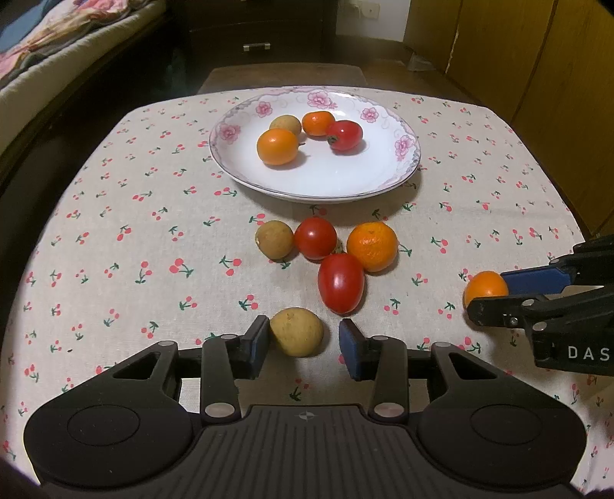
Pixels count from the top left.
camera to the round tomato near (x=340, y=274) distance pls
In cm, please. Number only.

16.9

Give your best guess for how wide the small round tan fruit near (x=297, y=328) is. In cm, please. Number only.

2.6

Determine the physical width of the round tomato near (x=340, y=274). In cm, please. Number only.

2.8

